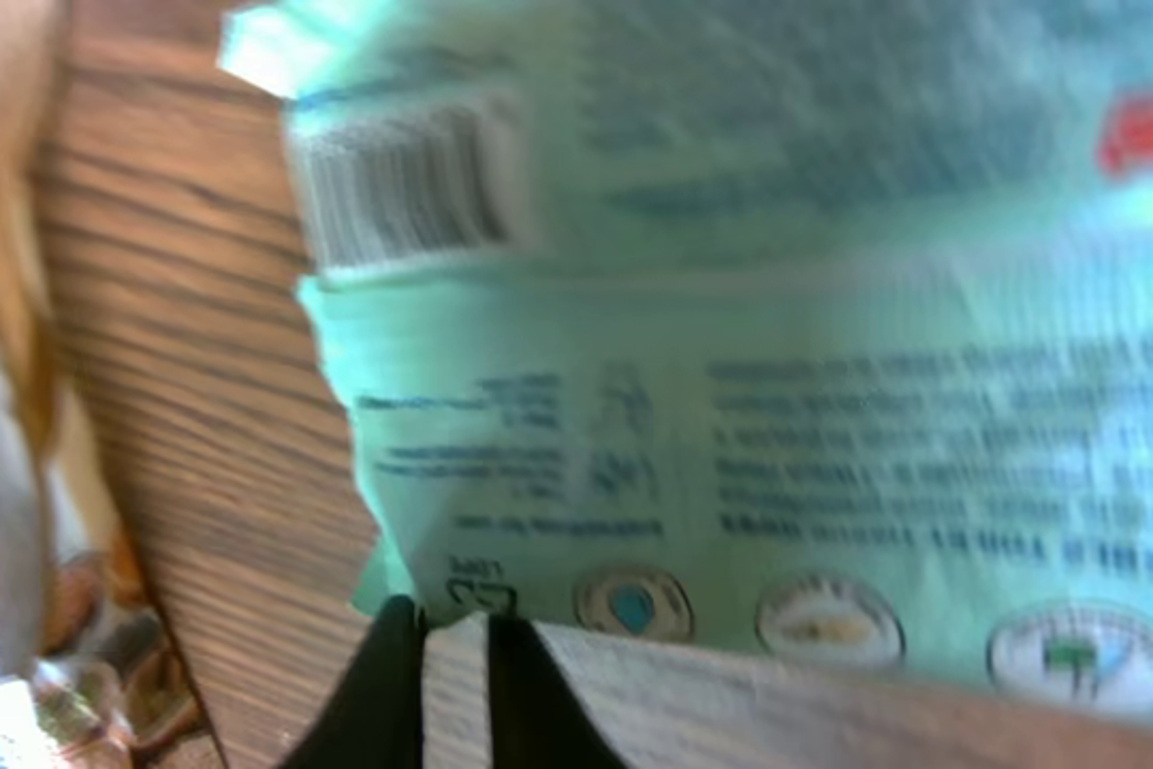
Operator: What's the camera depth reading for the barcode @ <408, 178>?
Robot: approx. 8.5 centimeters
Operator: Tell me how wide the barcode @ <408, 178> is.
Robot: approx. 1.7 centimeters
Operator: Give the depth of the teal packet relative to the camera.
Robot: approx. 7.9 centimeters
